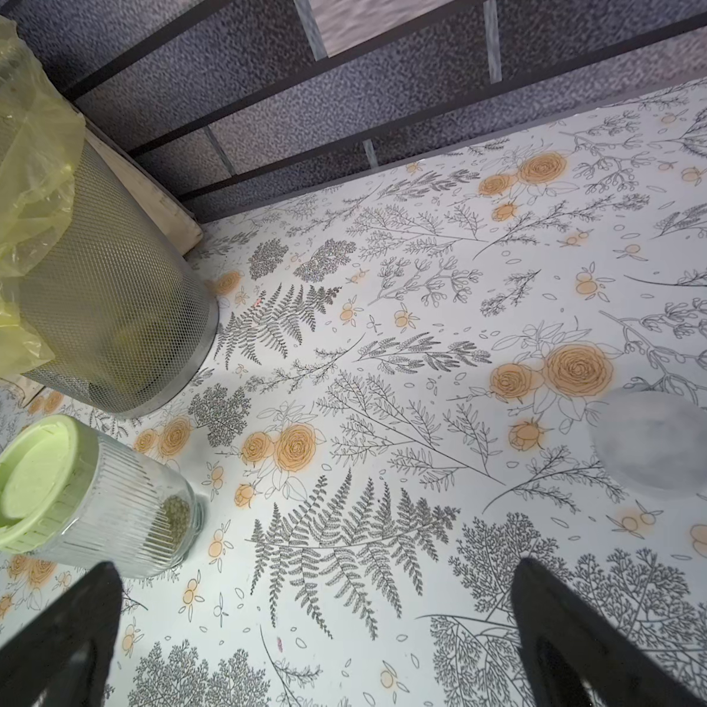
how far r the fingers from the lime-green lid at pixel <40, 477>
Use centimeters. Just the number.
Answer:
23.4
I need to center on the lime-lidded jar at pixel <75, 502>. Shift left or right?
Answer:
left
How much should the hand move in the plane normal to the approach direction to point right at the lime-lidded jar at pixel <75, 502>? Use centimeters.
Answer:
left: 14.2 and down: 9.0
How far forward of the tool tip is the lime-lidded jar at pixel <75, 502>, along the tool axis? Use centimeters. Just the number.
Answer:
11.2
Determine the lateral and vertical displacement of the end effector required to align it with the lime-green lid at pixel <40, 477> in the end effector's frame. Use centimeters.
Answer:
left: 17.4 and down: 8.8
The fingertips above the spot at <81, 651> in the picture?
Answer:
yes
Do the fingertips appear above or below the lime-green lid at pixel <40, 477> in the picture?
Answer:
below
